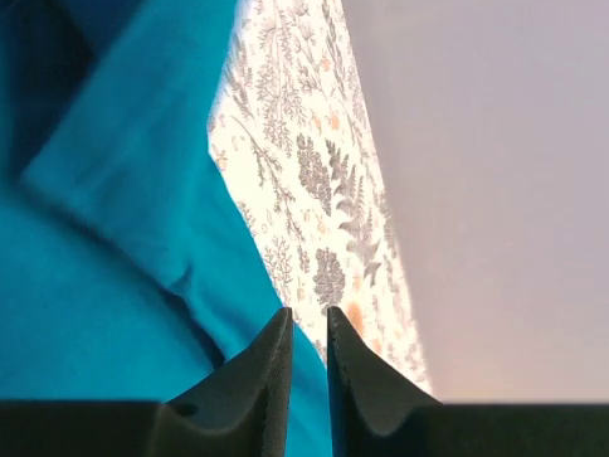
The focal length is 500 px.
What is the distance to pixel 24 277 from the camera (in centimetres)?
17.7

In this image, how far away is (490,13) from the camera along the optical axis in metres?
0.523

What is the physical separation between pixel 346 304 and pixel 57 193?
0.294 meters

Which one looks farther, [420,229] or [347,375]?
[420,229]

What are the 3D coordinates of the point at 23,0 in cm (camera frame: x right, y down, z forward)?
(-10.8, -8.8, 19.5)

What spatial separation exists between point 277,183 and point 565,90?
1.129ft

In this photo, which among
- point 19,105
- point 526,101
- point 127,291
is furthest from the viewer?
point 526,101

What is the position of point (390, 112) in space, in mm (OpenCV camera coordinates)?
(102, -137, 592)

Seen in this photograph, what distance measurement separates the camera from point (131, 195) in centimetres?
19.6

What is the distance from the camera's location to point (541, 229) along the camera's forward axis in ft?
1.814

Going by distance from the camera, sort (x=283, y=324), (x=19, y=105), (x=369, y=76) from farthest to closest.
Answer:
(x=369, y=76) > (x=19, y=105) > (x=283, y=324)

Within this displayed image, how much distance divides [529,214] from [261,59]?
0.358m

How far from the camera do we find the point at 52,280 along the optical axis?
18.6cm

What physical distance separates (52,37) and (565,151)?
0.498 meters

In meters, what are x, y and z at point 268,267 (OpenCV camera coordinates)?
(-0.024, 0.026, 0.331)

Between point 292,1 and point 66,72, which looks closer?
point 66,72

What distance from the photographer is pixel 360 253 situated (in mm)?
485

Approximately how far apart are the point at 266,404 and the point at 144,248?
146 millimetres

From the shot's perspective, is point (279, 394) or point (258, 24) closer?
point (279, 394)

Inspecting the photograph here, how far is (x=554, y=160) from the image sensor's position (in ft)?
1.740

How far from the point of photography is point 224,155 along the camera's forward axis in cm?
30.8

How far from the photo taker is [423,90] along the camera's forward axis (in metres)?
0.570

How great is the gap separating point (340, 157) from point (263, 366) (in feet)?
1.308
